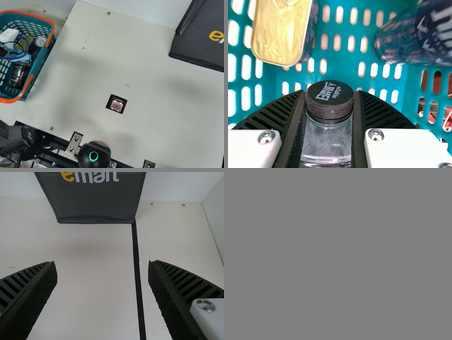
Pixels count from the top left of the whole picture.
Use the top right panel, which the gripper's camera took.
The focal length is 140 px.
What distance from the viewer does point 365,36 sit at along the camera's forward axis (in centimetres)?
19.1

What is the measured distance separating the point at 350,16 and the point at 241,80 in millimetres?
154

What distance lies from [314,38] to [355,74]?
0.254ft

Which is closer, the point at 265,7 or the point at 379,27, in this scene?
the point at 265,7

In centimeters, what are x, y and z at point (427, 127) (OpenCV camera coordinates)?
(10.2, 5.4, 15.8)

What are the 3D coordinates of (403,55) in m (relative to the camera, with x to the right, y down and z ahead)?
(0.058, -0.024, 0.124)

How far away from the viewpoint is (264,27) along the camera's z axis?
0.463 ft

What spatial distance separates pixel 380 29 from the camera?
6.78 inches

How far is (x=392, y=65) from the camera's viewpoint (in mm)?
198

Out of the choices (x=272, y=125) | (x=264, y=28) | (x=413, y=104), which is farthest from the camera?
(x=413, y=104)

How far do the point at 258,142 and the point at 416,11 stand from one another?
120 mm

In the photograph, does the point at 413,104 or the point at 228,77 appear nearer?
the point at 228,77

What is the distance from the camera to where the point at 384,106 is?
0.10 meters

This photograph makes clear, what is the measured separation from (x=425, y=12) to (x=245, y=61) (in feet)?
0.54

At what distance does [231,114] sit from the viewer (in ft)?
0.43

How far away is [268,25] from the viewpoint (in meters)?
0.14

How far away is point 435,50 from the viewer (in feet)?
0.27
